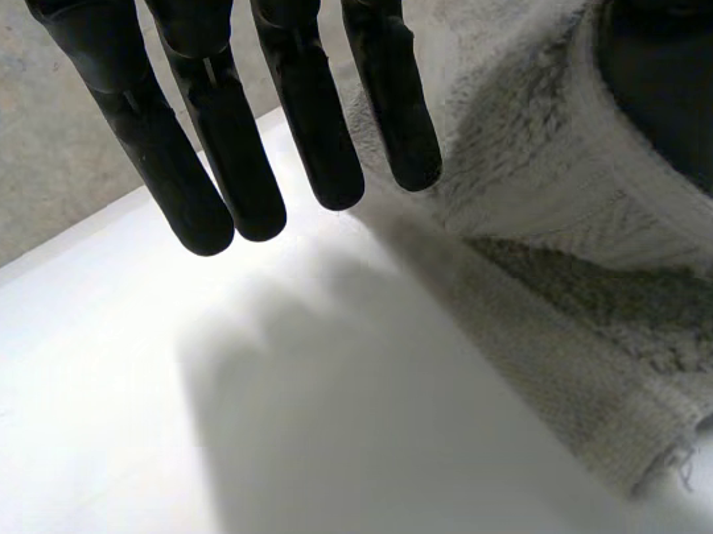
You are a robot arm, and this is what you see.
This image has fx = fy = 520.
The depth of the spot at (41, 183) is 0.586 m.
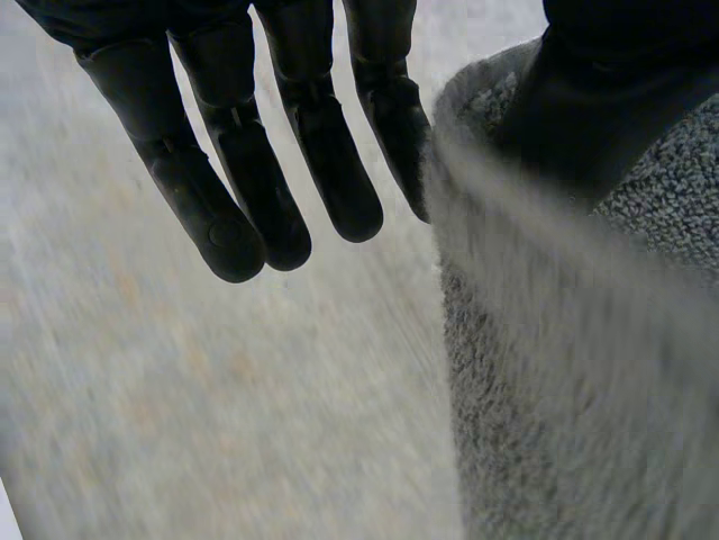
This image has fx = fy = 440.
The depth of the spot at (438, 411) is 0.678 m.
